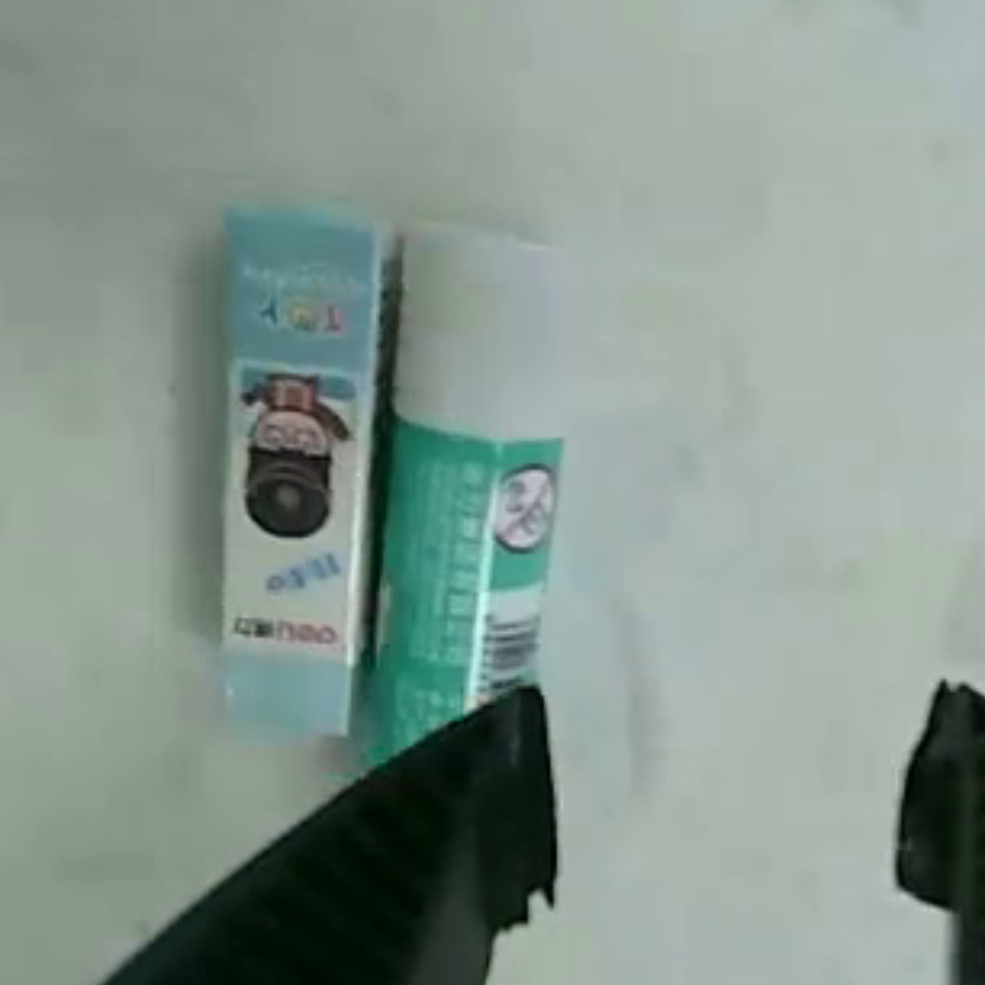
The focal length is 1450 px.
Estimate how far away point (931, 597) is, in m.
0.19
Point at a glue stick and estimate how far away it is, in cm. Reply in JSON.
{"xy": [478, 346], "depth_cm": 16.1}
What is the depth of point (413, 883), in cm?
10.6
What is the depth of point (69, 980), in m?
0.20
